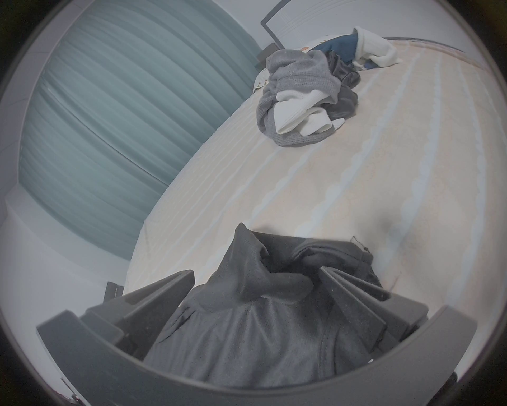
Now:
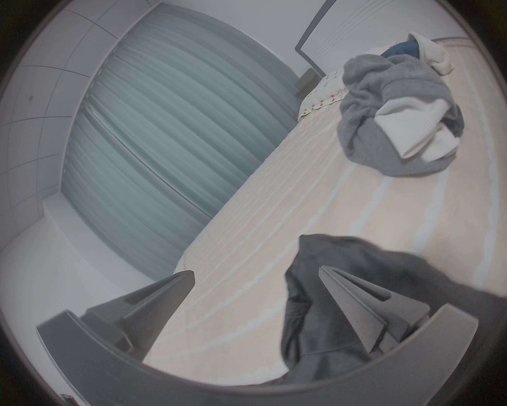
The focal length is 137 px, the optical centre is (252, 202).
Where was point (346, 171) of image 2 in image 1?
[258, 142]
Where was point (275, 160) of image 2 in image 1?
[224, 130]
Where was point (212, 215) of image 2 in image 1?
[168, 184]
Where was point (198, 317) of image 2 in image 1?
[158, 262]
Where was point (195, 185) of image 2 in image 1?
[150, 154]
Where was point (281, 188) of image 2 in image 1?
[220, 155]
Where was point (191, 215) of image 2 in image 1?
[148, 185]
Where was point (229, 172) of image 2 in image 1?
[184, 140]
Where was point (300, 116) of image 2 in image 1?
[255, 89]
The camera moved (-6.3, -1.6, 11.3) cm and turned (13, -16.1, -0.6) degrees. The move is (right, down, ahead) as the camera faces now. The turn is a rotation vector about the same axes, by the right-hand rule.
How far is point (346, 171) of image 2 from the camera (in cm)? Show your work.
Match in image 1: (258, 142)
Lens distortion: too large to triangulate
Estimated depth ~ 22.1 cm
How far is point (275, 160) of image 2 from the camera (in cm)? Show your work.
Match in image 1: (224, 130)
Lens distortion: too large to triangulate
Estimated depth ~ 70.3 cm
